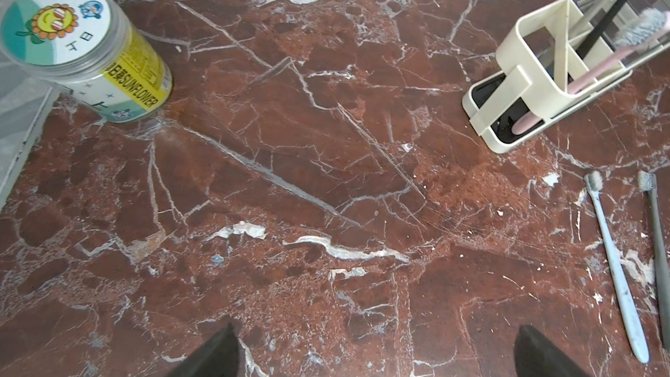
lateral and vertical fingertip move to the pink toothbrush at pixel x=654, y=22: 150 mm right, then 88 mm up
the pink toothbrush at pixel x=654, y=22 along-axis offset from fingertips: 111 mm
